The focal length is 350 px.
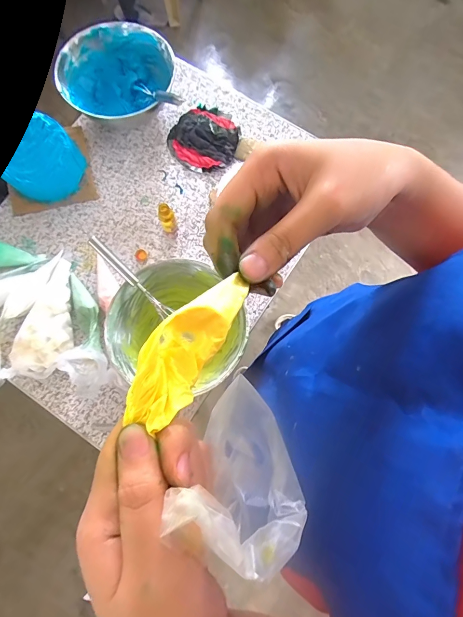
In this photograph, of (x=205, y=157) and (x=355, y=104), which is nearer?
(x=205, y=157)

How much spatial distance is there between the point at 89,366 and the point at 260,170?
540 mm

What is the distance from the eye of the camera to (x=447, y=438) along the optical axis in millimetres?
157

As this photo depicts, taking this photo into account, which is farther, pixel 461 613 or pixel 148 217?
pixel 148 217

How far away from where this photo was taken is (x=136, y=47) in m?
0.75

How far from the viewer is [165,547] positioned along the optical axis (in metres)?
0.13

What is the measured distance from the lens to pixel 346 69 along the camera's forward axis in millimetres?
1620

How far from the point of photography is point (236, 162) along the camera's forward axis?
0.76 metres

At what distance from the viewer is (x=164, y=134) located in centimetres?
77.3

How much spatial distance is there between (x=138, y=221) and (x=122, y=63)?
1.180ft

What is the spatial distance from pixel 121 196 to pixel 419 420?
0.73 meters

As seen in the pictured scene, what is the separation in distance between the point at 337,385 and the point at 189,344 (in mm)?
129

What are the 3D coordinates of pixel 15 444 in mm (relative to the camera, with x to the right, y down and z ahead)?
(-813, 512, 1303)

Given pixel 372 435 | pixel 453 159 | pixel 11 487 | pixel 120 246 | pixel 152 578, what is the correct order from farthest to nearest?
1. pixel 453 159
2. pixel 11 487
3. pixel 120 246
4. pixel 372 435
5. pixel 152 578

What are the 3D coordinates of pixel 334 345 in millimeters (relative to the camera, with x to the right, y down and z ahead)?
(83, 30, 279)

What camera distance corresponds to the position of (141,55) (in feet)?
2.50

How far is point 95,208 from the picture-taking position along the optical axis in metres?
0.74

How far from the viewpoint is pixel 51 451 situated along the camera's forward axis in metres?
1.33

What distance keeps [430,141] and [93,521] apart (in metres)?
1.87

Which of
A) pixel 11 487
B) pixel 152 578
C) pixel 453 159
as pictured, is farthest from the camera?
pixel 453 159

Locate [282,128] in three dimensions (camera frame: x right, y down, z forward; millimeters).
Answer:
(118, -414, 797)

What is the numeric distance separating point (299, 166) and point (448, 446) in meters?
0.15
